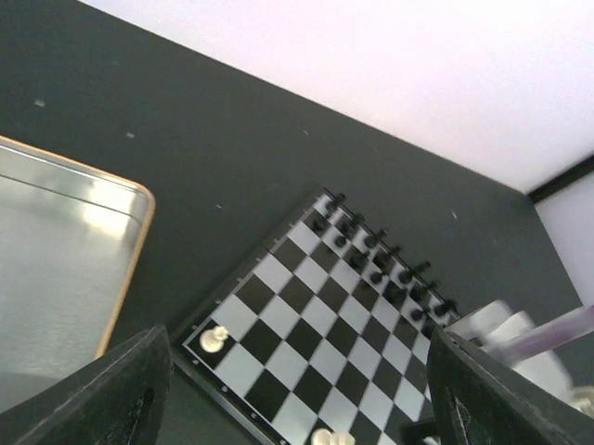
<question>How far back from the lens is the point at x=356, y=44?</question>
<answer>Roughly 543 mm.</answer>
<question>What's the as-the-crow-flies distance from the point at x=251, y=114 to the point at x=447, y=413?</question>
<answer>Around 476 mm, point to point.</answer>
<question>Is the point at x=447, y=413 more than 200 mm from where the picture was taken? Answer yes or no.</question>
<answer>No</answer>
